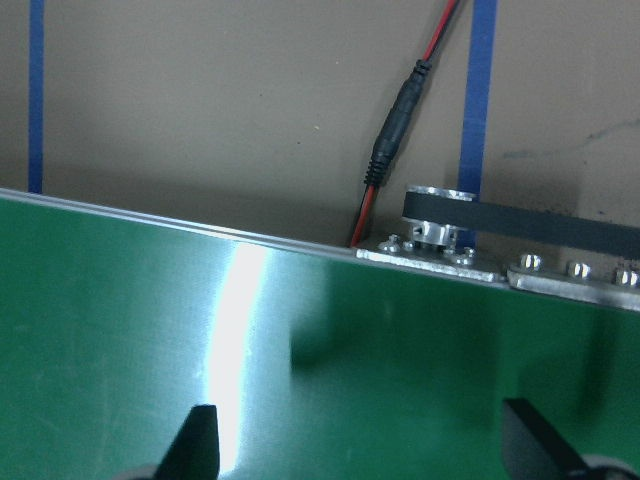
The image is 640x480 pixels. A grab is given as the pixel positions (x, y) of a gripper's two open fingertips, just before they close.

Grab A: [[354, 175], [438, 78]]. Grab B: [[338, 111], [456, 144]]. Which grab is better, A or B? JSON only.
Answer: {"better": "B", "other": "slips"}

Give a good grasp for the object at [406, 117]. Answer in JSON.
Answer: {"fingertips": [[352, 141], [416, 168]]}

